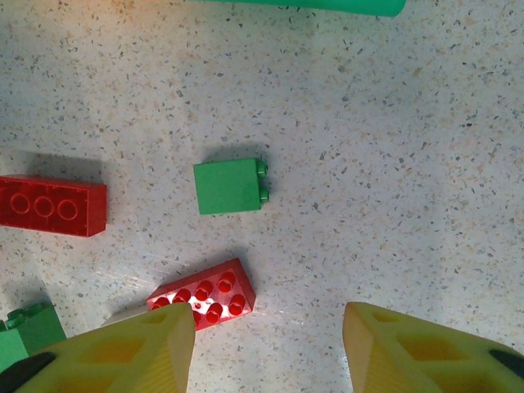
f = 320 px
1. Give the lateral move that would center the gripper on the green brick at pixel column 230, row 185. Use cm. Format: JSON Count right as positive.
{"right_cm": -2.2}
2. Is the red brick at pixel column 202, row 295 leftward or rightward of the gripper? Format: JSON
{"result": "left"}
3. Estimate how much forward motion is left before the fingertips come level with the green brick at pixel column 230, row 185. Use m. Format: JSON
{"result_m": 0.108}
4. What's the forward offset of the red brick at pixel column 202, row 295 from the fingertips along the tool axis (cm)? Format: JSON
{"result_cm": 8.4}
